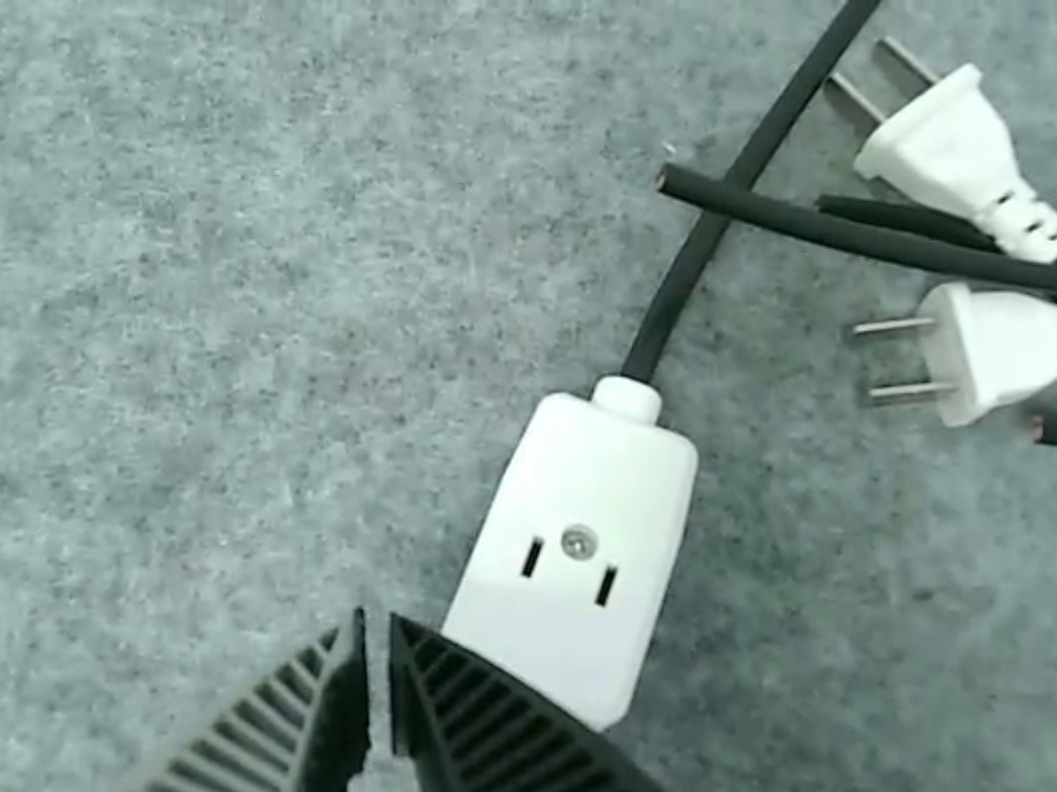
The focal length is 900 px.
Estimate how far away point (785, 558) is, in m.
0.160
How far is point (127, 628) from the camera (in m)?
0.159
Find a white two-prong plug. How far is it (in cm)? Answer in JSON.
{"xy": [997, 345], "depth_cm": 15.4}
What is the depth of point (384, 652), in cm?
15.8
